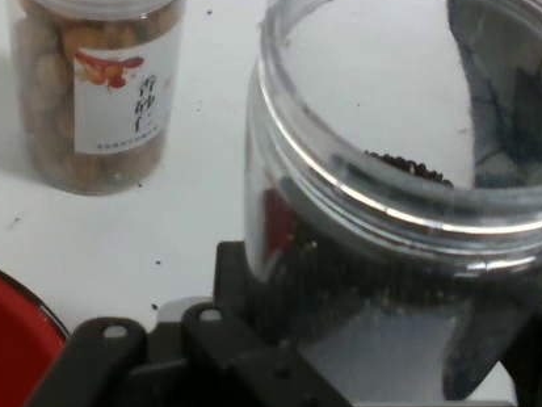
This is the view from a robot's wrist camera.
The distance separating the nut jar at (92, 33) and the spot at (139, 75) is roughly 0.029 m.
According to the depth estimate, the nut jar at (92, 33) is 0.259 m from the camera.
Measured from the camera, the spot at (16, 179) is 0.337 m away.
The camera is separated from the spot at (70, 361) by 0.128 m.
